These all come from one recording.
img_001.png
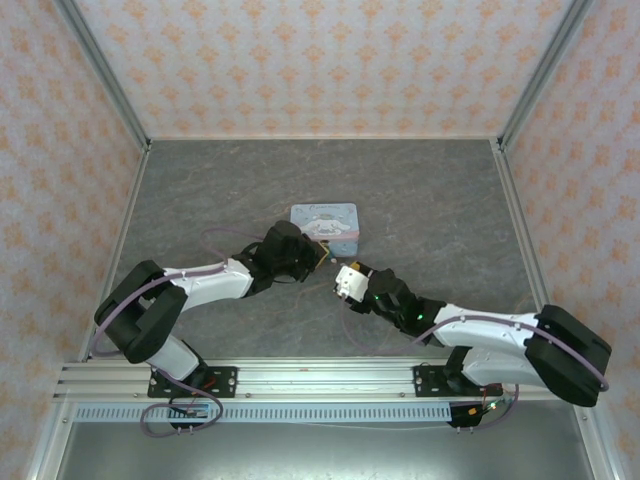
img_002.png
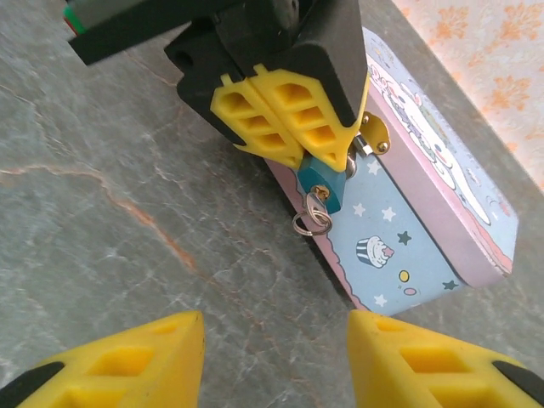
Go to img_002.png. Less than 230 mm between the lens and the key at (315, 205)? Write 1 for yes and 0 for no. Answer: 1
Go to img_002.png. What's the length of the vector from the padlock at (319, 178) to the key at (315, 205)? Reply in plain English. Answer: Looks like 12 mm.
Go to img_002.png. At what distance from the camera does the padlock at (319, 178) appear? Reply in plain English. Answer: The depth is 134 mm.
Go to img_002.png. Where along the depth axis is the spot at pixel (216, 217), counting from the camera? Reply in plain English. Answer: Its depth is about 204 mm.
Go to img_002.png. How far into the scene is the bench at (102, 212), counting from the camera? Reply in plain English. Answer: The camera is 174 mm from the bench at (102, 212).
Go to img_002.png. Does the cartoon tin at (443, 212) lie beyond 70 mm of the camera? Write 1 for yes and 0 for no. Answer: 1
